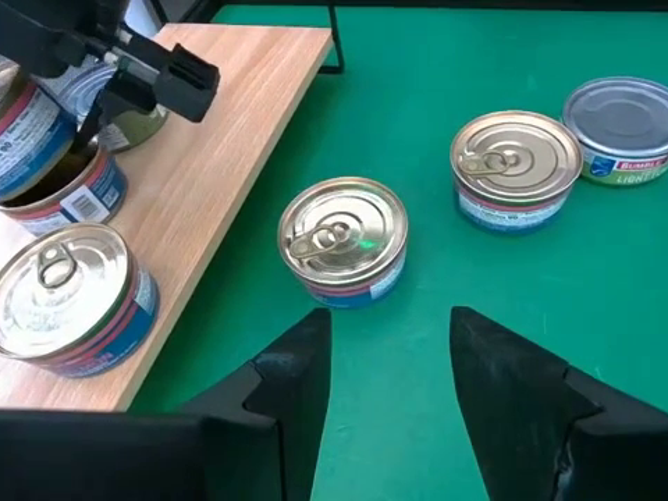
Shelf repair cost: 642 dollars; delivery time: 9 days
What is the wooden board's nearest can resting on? The can closest to the camera on the left is resting on the wooden board.
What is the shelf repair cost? 642 dollars
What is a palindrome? A palindrome is a word or phrase that reads the same forwards and backwards.
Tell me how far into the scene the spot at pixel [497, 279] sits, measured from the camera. Around 30.1 cm
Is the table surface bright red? No, the table surface is green.
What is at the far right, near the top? A Bumble Bee can
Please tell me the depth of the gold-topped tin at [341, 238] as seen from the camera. Around 29.0 cm
